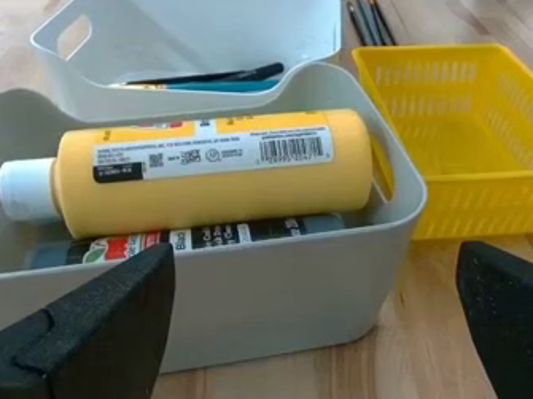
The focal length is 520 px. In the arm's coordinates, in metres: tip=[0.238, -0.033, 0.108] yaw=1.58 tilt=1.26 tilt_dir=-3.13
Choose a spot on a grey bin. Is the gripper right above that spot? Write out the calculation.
Grey bin: pixel (261, 302)
Where the gripper would land: below the picture
Gap right in the picture ≈ -0.014 m
Gap up in the picture ≈ 0.056 m
Picture right, in the arm's axes = (cos(yaw), sin(yaw)) = (cos(1.58), sin(1.58)) = (-0.009, 1.000)
Picture up, in the arm's axes = (-sin(yaw), cos(yaw)) = (-1.000, -0.009)
Move = gap right · picture right + gap up · picture up = -0.014 · (-0.009, 1.000) + 0.056 · (-1.000, -0.009) = (-0.056, -0.015) m
Goal = tip + move = (0.238, -0.033) + (-0.056, -0.015) = (0.182, -0.048) m
Length of the move = √((-0.056)² + (-0.015)²) = 0.058 m
Lined up (within 0.02 m)? 0.058 ≥ 0.02, so no
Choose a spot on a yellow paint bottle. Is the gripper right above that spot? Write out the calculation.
Yellow paint bottle: pixel (204, 169)
Where the gripper would land: below the picture
Gap right in the picture ≈ -0.040 m
Gap up in the picture ≈ 0.099 m
Picture right, in the arm's axes = (cos(yaw), sin(yaw)) = (cos(1.58), sin(1.58)) = (-0.009, 1.000)
Picture up, in the arm's axes = (-sin(yaw), cos(yaw)) = (-1.000, -0.009)
Move = gap right · picture right + gap up · picture up = -0.040 · (-0.009, 1.000) + 0.099 · (-1.000, -0.009) = (-0.099, -0.041) m
Goal = tip + move = (0.238, -0.033) + (-0.099, -0.041) = (0.139, -0.074) m
Length of the move = √((-0.099)² + (-0.041)²) = 0.107 m
Lined up (within 0.02 m)? 0.107 ≥ 0.02, so no
